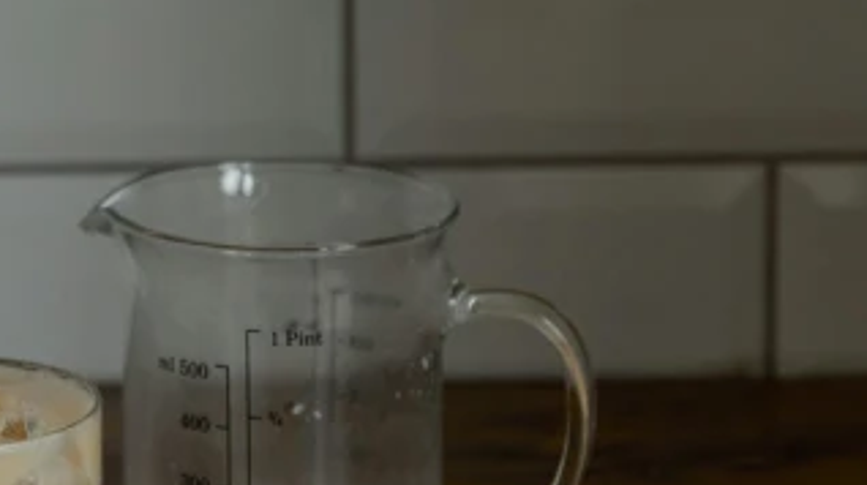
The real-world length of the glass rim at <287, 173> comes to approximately 4.0 inches.
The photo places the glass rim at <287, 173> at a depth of 39.7 inches.
